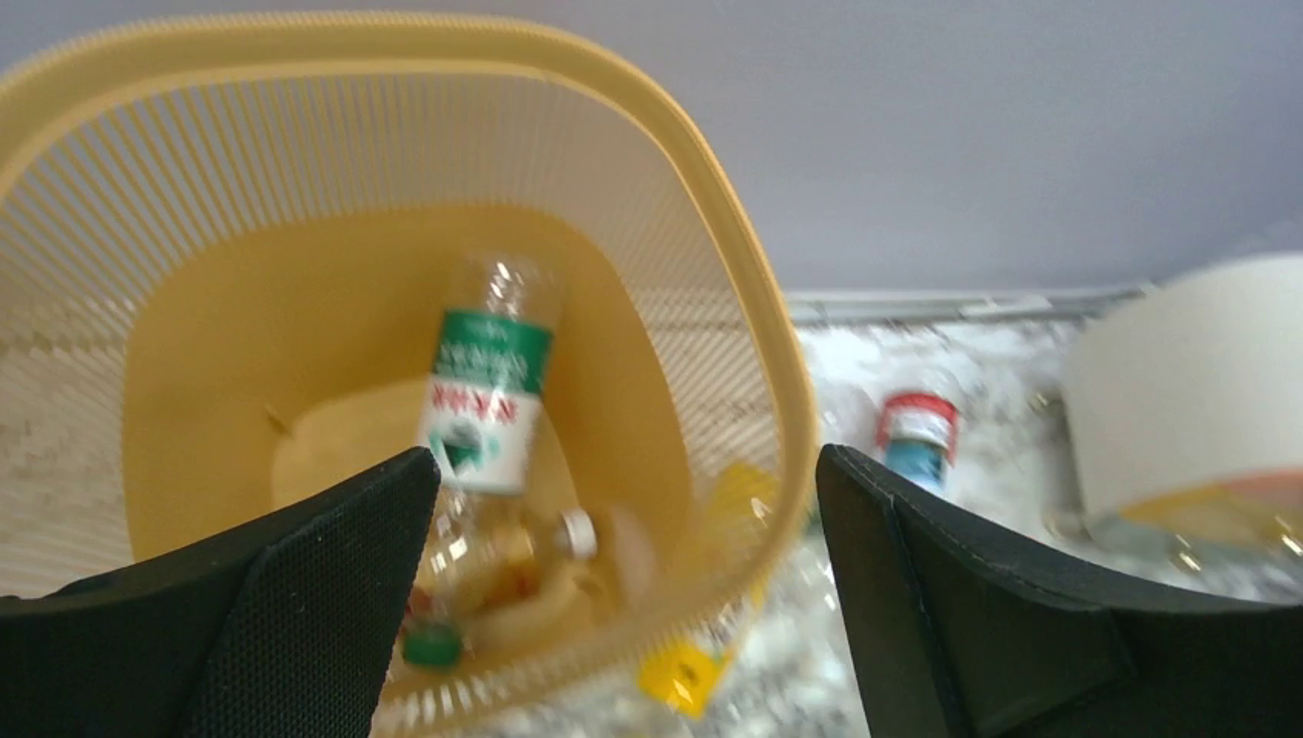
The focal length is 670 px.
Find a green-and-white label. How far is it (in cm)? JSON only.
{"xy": [490, 360], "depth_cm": 34.8}
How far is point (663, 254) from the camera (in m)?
0.305
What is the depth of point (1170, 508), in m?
0.489
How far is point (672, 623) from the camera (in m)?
0.199
